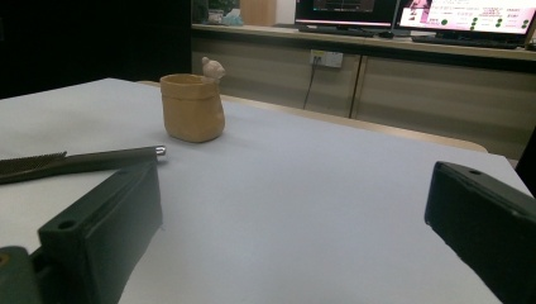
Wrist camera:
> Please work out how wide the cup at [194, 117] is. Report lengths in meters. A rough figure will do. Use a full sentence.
The real width of the cup at [194, 117] is roughly 0.08 m.
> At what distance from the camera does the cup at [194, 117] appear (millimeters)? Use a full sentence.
The camera is separated from the cup at [194, 117] by 353 mm.
